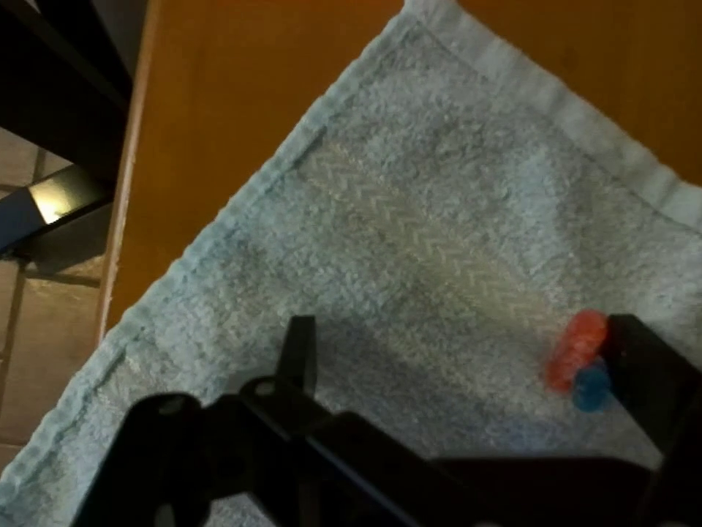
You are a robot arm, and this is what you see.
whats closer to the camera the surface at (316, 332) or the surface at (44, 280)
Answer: surface at (316, 332)
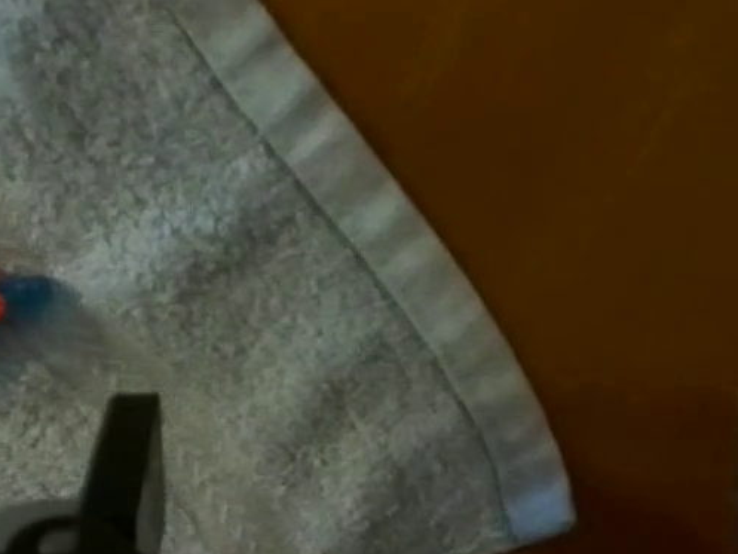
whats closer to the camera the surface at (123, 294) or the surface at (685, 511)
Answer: surface at (123, 294)
